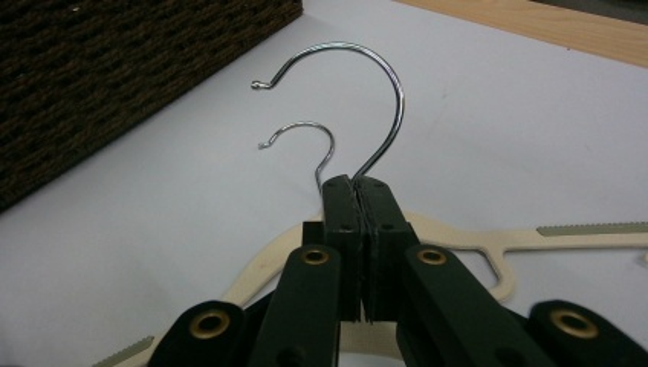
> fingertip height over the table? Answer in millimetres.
The tips are 72mm up.
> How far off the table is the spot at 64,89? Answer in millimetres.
It's 52mm up.
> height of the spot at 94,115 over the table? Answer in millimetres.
Its height is 28mm.
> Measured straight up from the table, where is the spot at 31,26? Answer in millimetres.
It's 89mm up.
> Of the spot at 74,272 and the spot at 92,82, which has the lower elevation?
It's the spot at 74,272.
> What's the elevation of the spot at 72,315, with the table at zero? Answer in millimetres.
Its height is 0mm.
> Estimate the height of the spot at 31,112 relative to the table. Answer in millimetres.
Its height is 50mm.
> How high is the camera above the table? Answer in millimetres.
The camera is at 167mm.
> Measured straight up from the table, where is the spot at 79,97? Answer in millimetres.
Its height is 43mm.
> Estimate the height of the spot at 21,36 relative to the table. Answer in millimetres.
It's 87mm up.
